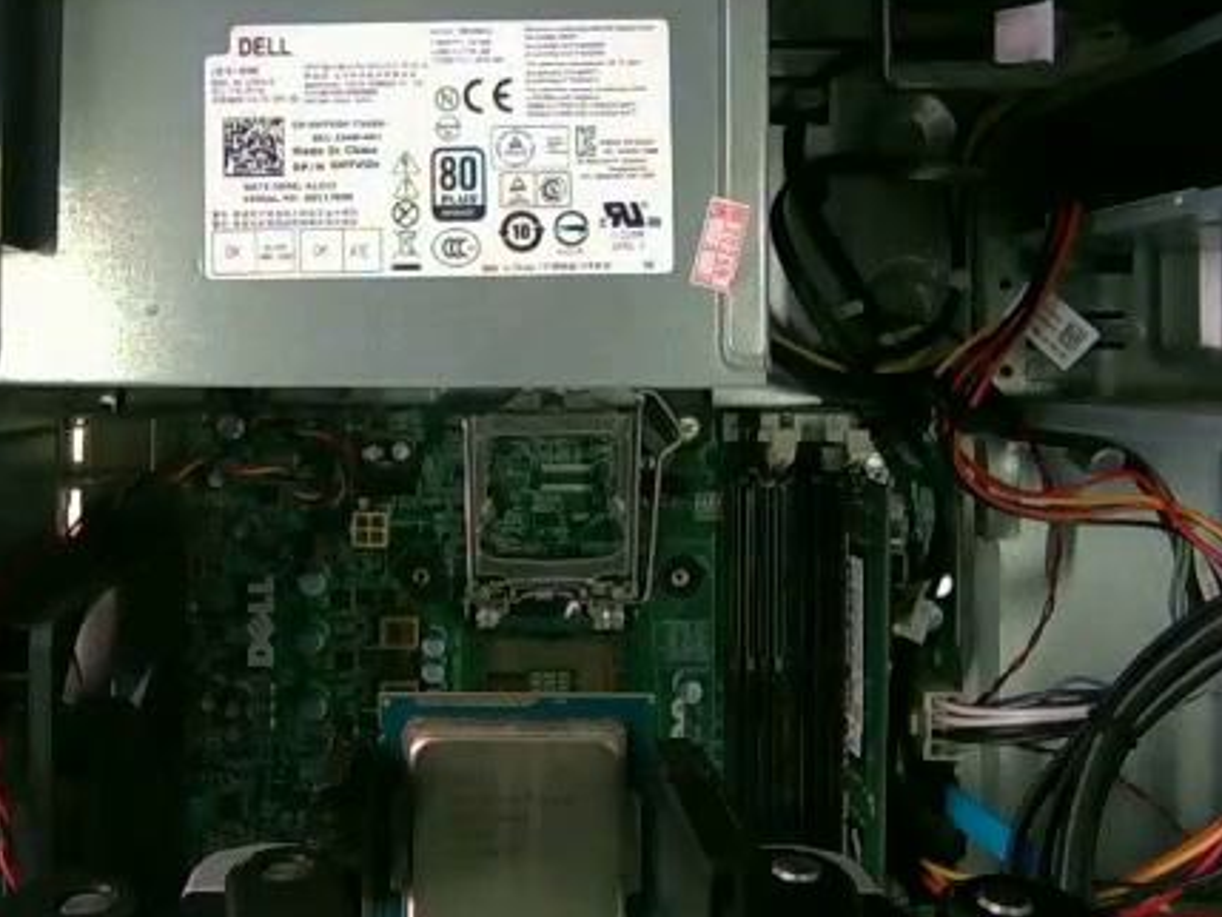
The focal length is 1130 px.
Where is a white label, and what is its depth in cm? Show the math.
Pixel: (400, 158)
Edge pixels: (203, 152), (673, 148)
Size in pixels = √((673 - 203)² + (152 - 148)²) = 470 px
Physical size ≈ 7.8 cm
Depth = focal length · physical size / size in pixels = 1130 · 7.8 / 470 = 18.8 cm
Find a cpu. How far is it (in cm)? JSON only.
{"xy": [517, 830], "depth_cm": 15.0}
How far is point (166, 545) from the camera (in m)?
0.272
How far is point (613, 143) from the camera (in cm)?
18.7
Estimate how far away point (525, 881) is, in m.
0.150
